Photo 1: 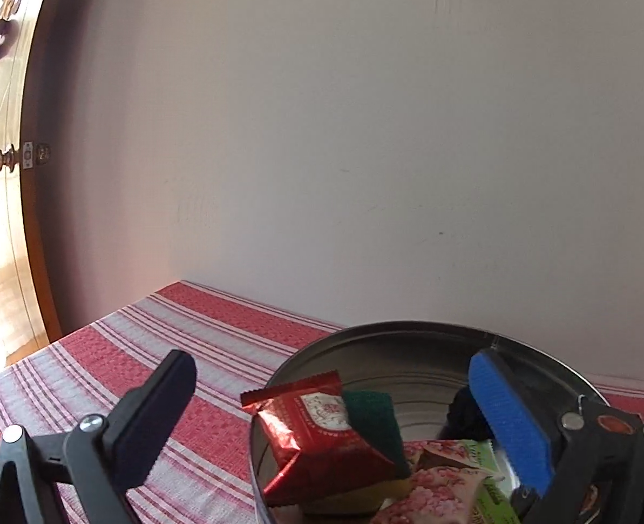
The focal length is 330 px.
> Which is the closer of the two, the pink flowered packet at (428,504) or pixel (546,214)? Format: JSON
{"estimate": "pink flowered packet at (428,504)"}
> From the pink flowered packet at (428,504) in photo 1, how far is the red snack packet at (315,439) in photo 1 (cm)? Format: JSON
{"estimate_cm": 7.4}
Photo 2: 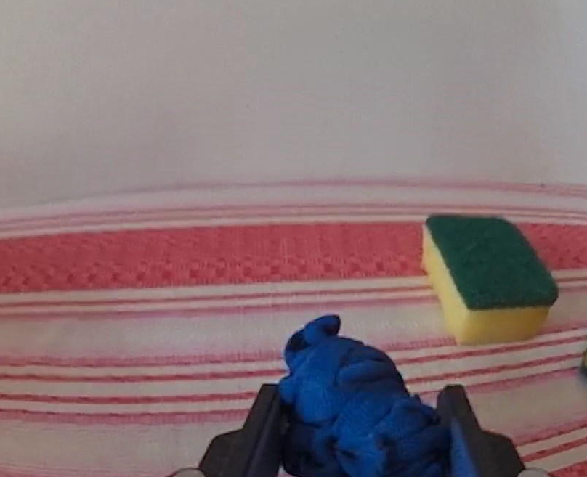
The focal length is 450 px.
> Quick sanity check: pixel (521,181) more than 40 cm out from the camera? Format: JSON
{"estimate": false}
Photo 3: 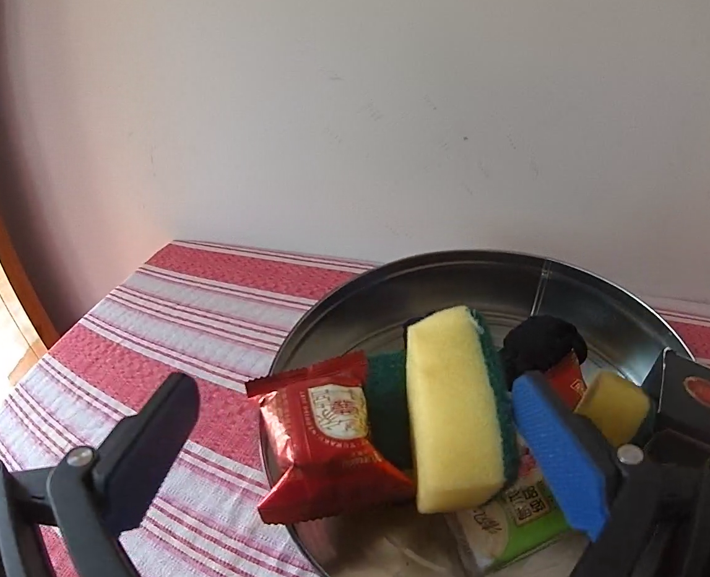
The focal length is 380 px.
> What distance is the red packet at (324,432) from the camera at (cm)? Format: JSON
{"estimate_cm": 13.5}
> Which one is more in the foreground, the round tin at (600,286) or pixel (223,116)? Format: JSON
{"estimate": "round tin at (600,286)"}
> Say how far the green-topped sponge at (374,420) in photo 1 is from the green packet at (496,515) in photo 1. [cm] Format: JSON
{"estimate_cm": 9.6}
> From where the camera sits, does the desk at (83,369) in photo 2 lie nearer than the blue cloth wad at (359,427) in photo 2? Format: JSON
{"estimate": false}
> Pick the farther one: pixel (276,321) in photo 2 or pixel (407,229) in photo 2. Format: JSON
{"estimate": "pixel (407,229) in photo 2"}
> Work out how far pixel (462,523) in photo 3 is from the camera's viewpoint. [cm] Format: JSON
{"estimate_cm": 15.2}
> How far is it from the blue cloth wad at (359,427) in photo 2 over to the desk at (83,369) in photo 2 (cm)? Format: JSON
{"estimate_cm": 13.2}
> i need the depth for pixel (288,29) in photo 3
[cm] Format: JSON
{"estimate_cm": 27.6}
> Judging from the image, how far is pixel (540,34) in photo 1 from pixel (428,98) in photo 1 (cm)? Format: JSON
{"estimate_cm": 15.6}
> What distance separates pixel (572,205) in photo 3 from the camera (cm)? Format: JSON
{"estimate_cm": 29.7}
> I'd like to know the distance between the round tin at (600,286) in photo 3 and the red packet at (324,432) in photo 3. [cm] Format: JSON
{"estimate_cm": 22.6}
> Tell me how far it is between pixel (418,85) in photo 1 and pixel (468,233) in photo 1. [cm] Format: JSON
{"estimate_cm": 16.5}
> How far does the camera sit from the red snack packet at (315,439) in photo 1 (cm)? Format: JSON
{"estimate_cm": 12.8}
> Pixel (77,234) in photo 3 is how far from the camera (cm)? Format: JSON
{"estimate_cm": 54.3}
